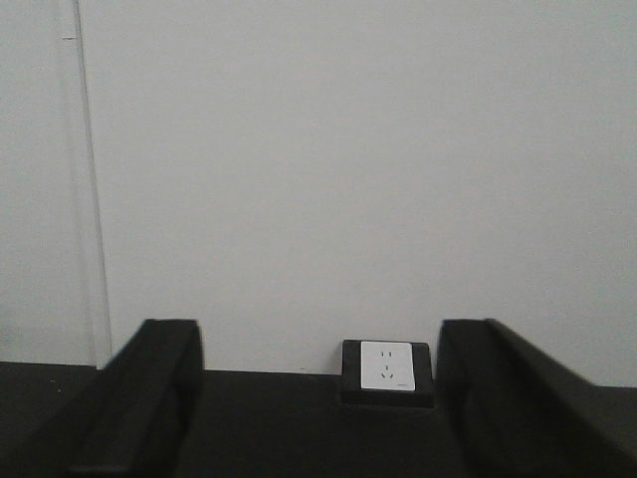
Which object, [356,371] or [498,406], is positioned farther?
[356,371]

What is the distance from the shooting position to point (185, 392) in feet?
0.34

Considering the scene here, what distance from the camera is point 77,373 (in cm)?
85.6

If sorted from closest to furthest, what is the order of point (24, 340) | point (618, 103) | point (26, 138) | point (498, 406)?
point (498, 406) → point (618, 103) → point (26, 138) → point (24, 340)

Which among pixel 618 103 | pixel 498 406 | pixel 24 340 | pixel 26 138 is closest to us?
pixel 498 406

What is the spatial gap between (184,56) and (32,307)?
52.6 centimetres

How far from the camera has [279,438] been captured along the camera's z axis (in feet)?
2.24

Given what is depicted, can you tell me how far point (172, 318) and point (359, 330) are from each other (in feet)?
1.06

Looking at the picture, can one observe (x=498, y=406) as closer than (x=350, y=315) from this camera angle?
Yes

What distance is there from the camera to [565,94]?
745mm

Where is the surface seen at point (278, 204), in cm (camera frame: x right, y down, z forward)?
(-6.6, -3.0, 81.5)

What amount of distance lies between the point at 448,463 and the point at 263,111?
56.7 centimetres

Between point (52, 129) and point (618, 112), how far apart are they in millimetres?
890

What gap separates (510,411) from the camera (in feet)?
0.27

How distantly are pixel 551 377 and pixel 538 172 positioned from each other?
0.75m

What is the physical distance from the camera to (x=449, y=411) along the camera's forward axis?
0.10 metres

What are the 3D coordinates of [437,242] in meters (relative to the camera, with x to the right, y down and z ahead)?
(0.195, 0.033, 0.807)

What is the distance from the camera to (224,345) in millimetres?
881

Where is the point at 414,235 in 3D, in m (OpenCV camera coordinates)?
(0.158, 0.021, 0.808)

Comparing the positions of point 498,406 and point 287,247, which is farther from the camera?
point 287,247

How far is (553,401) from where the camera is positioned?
3.20 inches

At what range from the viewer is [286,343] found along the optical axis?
0.87m

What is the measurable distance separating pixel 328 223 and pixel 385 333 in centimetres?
21.5
